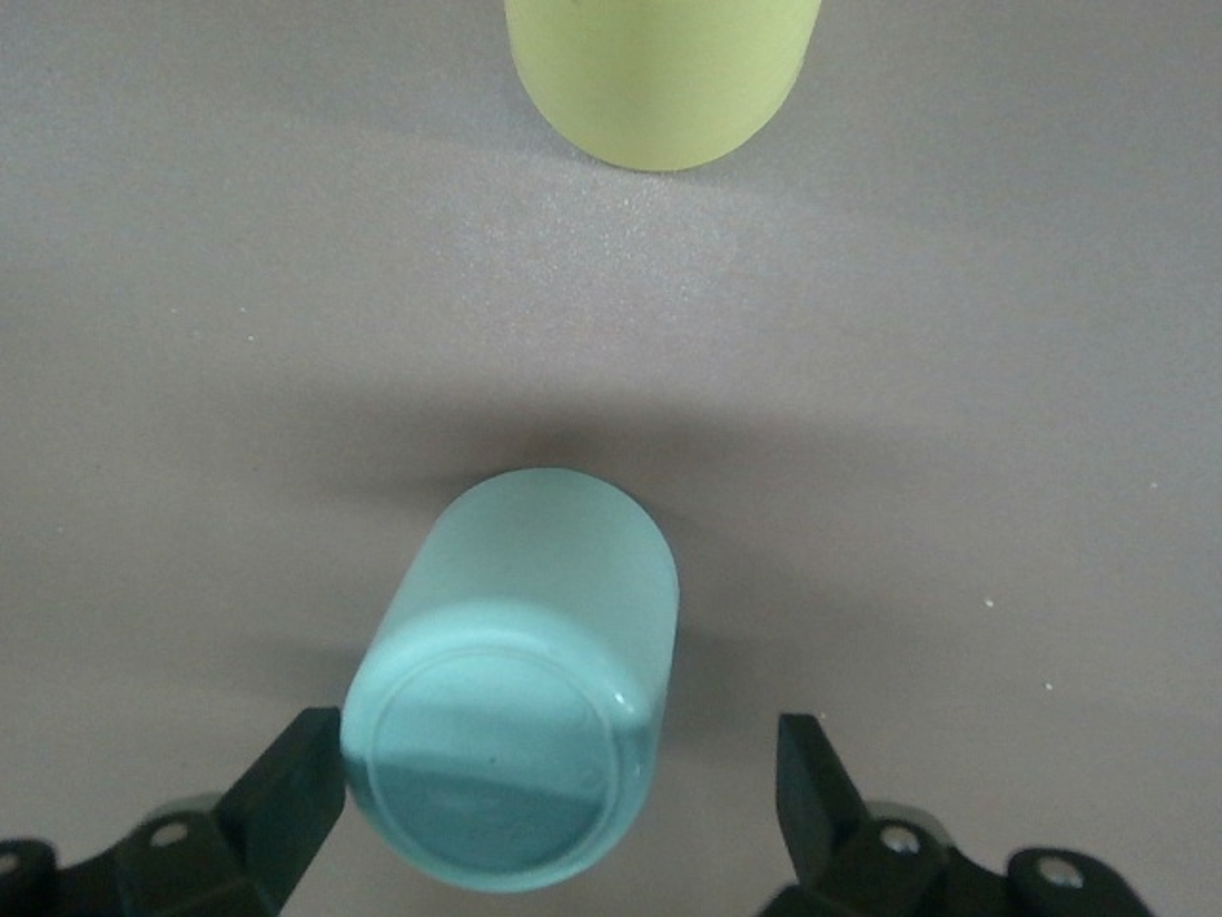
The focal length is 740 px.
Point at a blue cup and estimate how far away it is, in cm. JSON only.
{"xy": [506, 696], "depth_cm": 12.5}
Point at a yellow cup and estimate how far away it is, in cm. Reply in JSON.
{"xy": [652, 85], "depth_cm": 14.3}
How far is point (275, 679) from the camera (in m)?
0.21
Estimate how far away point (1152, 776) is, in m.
0.22
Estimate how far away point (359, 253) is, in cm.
19.4
